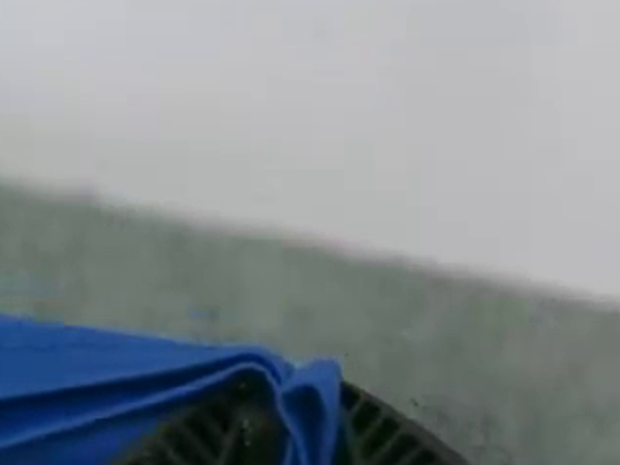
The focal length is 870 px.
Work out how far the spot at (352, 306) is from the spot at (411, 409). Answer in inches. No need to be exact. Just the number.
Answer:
2
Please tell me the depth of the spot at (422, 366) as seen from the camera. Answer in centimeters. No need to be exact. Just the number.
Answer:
39
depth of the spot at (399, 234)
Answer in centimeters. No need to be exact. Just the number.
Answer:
41
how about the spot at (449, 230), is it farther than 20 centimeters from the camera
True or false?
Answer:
True
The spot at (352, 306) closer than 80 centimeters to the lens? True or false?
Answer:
True
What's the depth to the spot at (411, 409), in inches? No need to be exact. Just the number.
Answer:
15
